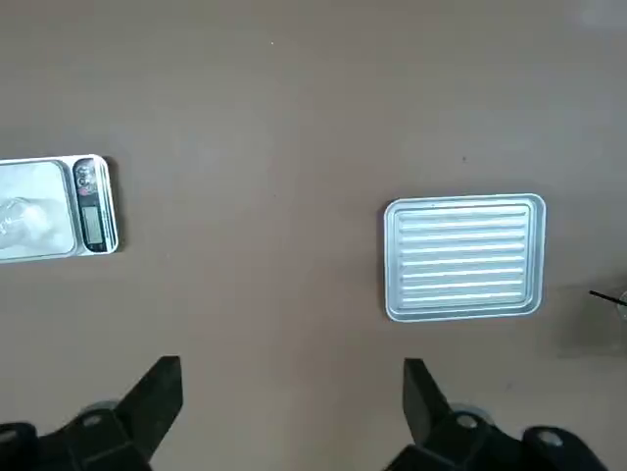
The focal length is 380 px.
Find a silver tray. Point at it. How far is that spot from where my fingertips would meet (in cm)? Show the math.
Where the fingertips would meet: at (295, 364), depth: about 15.6 cm
Silver tray: at (464, 255), depth: about 61.0 cm
Forward = object depth - fingertip depth = 61.0 - 15.6 = 45.4 cm
Right of the fingertips: about 24.9 cm
Down from the fingertips: about -2.7 cm
Straight-line distance = sqrt(forward^2 + right^2 + down^2) = sqrt(45.4^2 + 24.9^2 + (-2.7)^2) = 51.9 cm
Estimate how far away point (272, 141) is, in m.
0.575
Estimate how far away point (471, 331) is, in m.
0.633
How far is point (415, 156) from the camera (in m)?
0.585
